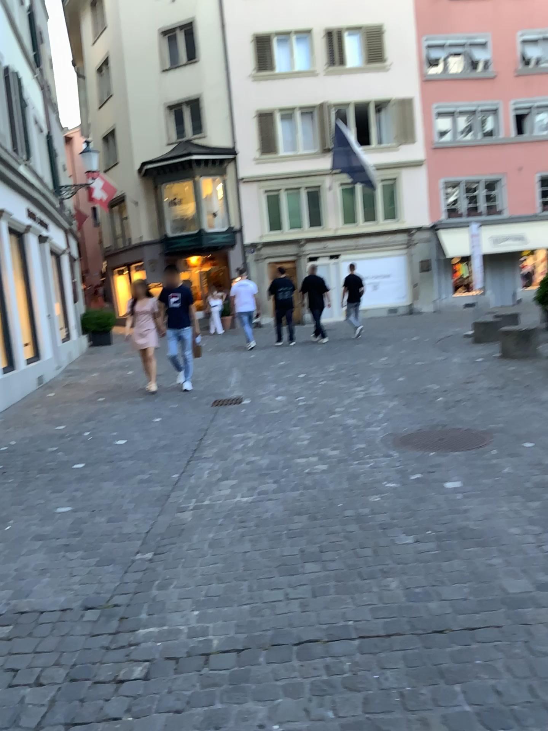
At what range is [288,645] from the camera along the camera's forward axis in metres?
2.14

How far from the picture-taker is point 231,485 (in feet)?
13.3

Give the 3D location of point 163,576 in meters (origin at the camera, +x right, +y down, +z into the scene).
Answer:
(-0.51, 1.01, 2.80)

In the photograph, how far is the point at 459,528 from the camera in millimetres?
2965

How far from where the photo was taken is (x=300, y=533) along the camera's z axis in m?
3.11

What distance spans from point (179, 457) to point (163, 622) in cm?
246

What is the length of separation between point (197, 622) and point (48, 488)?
2286mm

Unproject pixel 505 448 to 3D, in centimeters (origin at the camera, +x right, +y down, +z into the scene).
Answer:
(160, 63, 422)

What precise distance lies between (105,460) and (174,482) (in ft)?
3.09

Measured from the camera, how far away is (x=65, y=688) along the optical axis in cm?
208

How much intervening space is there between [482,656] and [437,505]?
1346mm

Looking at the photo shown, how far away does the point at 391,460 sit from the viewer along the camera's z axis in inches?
166

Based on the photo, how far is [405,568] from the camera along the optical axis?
8.57ft

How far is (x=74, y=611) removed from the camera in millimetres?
2574

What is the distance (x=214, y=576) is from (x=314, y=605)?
551 mm

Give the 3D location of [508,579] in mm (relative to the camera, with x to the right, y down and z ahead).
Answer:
(943, 890, 2447)

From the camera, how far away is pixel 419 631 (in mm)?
2141
